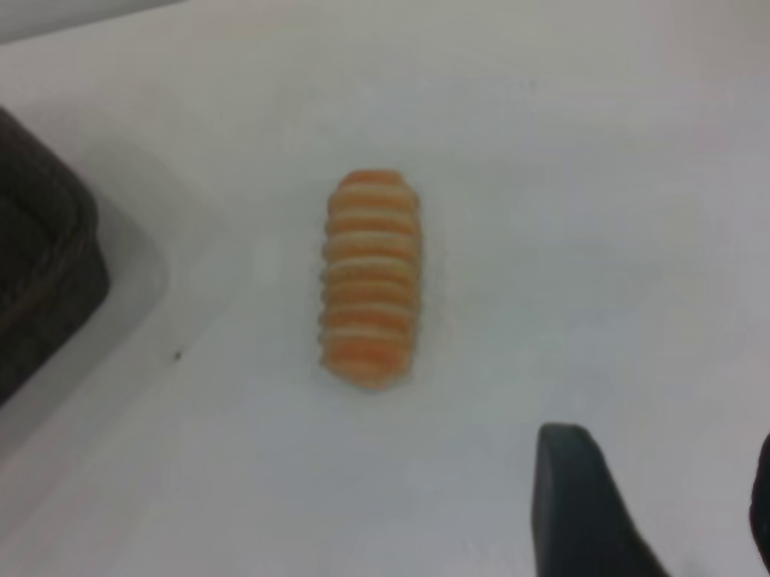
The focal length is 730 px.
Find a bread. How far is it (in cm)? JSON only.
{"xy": [371, 280], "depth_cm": 44.2}
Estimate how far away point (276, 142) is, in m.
0.555
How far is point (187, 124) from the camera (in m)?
0.580
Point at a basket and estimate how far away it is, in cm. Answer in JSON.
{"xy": [42, 284], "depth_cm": 44.9}
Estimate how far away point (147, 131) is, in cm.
58.5
